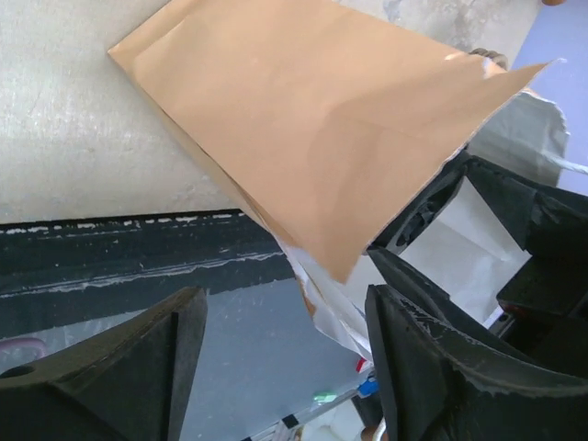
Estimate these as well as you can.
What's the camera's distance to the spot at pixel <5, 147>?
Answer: approximately 11.3 in
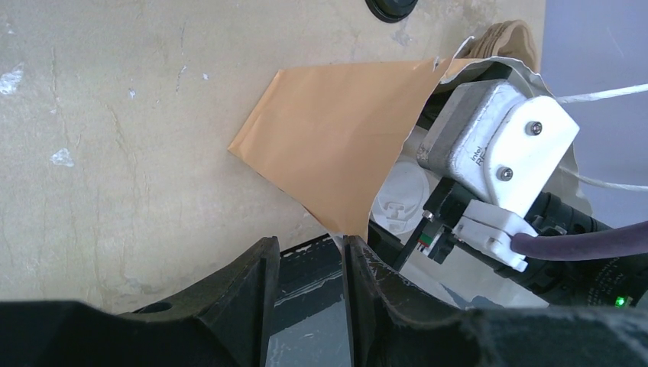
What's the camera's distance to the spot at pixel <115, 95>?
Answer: approximately 12.1 in
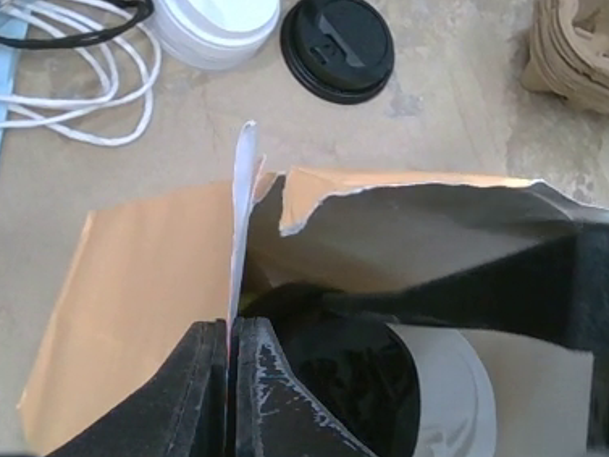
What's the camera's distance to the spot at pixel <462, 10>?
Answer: approximately 22.9 in
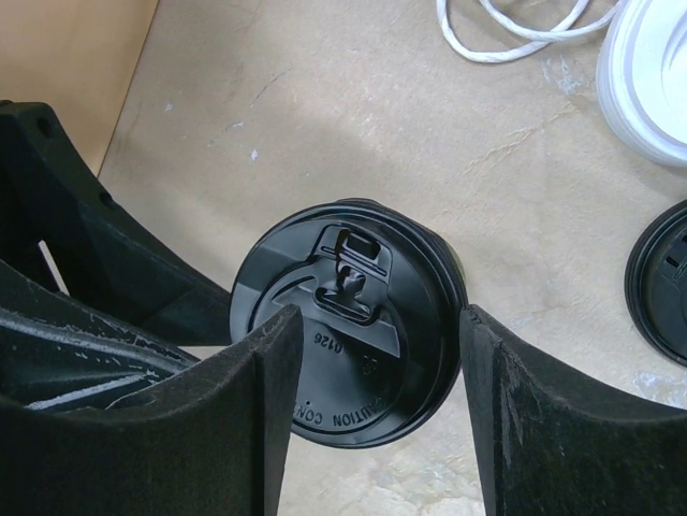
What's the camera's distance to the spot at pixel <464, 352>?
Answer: approximately 5.4 in
